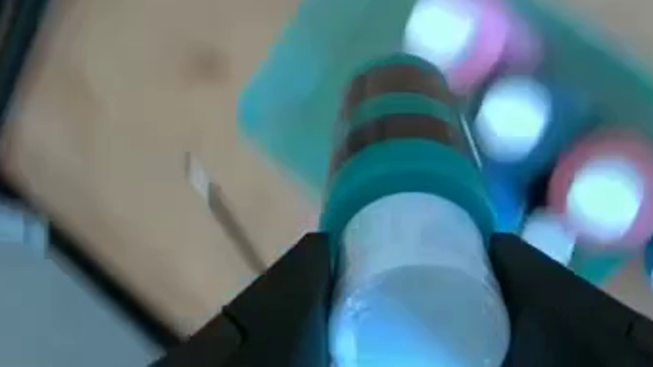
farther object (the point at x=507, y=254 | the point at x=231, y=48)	The point at x=231, y=48
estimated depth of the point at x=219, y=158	53.0 cm
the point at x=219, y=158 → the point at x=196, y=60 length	8.5 cm
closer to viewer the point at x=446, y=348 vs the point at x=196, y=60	The point at x=446, y=348
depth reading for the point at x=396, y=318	8.9 cm
